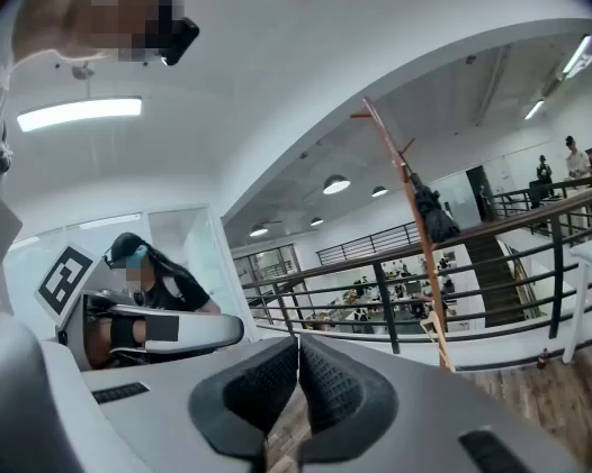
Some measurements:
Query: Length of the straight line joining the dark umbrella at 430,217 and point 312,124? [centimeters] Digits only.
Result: 137.1
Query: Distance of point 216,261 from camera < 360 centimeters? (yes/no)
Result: Yes.
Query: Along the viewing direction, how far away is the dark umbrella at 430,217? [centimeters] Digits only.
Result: 63.0
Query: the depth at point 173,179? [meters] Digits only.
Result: 2.260
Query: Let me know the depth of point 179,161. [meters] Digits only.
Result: 2.350
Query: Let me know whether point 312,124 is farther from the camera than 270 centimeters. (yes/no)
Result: No.
